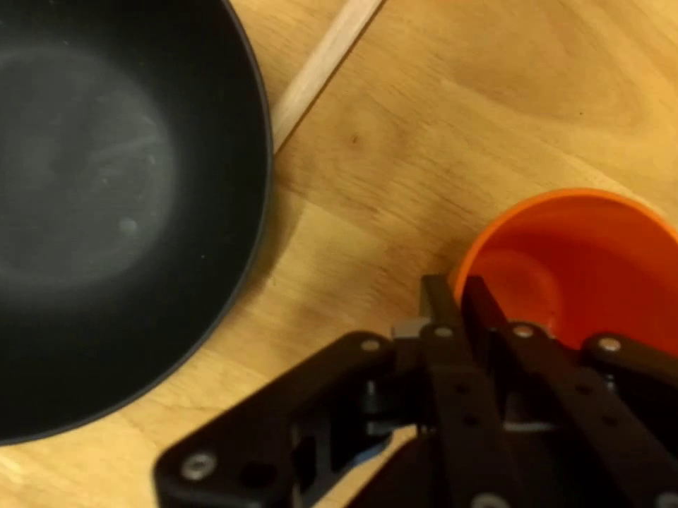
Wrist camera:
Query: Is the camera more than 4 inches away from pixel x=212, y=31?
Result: Yes
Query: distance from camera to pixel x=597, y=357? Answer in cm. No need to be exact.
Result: Roughly 12 centimeters
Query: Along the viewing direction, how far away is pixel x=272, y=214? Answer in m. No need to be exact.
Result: Roughly 0.23 meters
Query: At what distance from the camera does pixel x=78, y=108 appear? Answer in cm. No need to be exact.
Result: Roughly 21 centimeters
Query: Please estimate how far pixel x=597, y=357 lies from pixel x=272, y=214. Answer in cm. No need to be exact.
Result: Roughly 15 centimeters
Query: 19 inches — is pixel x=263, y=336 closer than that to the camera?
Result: Yes
